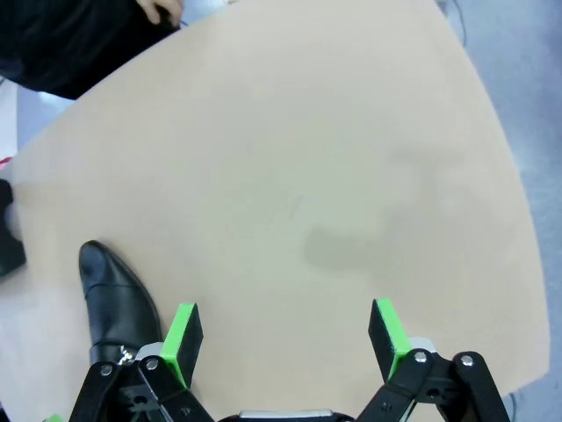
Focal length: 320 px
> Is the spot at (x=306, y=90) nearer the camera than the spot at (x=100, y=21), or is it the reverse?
That's the spot at (x=306, y=90).
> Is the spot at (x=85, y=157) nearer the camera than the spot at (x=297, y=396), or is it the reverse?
That's the spot at (x=297, y=396).
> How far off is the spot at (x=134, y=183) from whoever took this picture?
Maybe 0.383 meters.
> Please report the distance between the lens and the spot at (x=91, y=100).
0.400 meters or so.
